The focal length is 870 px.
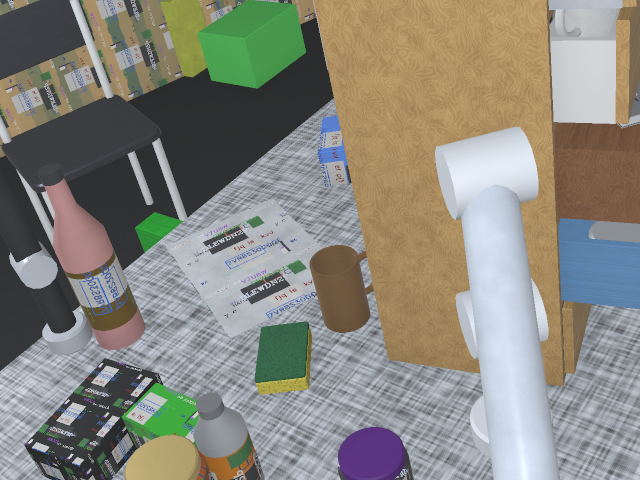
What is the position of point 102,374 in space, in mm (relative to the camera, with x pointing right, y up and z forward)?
(-294, -182, 1180)

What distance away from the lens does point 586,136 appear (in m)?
1.07

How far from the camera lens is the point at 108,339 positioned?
1.30 meters

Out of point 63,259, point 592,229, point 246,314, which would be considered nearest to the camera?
point 592,229

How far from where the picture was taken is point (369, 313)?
1261 millimetres

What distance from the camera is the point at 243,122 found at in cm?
371.0

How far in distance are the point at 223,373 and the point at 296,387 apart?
12.2cm

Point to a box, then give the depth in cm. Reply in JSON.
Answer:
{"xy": [92, 425], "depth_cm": 110.6}

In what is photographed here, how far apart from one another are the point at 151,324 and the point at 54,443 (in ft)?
0.96

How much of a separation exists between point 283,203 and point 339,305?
1.242ft

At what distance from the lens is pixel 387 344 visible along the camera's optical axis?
116.8cm

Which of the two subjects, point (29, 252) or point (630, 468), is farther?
point (29, 252)

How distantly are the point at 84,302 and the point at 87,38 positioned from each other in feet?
6.15

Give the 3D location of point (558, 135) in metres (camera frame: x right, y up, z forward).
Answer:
(0.296, 0.130, 1.081)

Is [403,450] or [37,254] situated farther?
[37,254]

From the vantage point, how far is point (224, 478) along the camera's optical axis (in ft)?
3.33

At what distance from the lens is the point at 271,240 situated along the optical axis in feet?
4.80

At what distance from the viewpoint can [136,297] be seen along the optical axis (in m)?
1.41
